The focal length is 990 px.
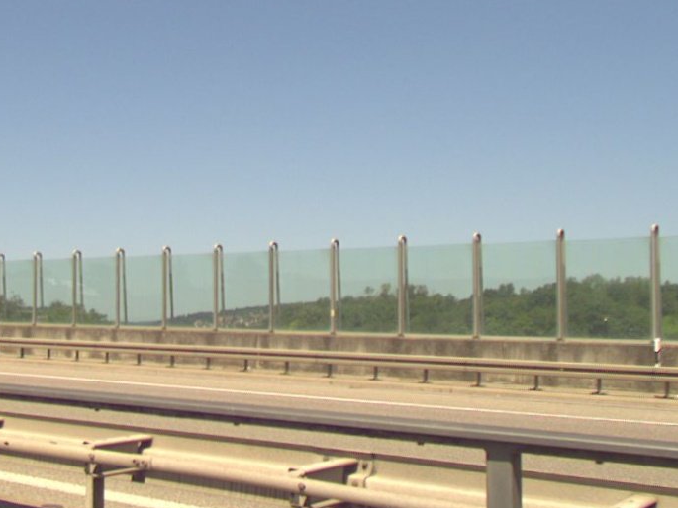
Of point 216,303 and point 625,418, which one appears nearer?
point 625,418

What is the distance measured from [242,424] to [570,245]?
40.1 ft

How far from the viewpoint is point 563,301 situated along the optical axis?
23751 mm

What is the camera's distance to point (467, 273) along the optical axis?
25.1 meters

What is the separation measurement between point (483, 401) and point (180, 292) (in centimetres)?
1157

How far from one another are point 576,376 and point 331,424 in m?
9.01

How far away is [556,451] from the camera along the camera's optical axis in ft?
40.8

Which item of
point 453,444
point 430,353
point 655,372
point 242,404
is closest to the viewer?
point 453,444

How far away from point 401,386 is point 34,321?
14.8 m

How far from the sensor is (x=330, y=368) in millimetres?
26789

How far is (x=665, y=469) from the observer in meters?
10.8

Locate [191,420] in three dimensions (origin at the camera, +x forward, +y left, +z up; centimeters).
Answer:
(1445, 219, -241)

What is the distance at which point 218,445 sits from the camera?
11.5m

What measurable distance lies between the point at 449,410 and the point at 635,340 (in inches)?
251

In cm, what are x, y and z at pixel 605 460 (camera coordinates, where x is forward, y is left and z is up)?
(1187, -292, -227)

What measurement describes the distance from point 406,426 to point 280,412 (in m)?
2.51

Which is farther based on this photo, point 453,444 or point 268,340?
point 268,340

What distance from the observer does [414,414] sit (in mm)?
17124

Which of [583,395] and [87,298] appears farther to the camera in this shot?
[87,298]

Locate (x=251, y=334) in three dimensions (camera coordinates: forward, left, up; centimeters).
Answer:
(2824, 251, -223)

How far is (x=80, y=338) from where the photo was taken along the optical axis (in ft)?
104

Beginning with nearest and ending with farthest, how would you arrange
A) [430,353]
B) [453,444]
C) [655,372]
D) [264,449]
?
[264,449]
[453,444]
[655,372]
[430,353]

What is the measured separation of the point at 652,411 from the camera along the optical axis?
791 inches
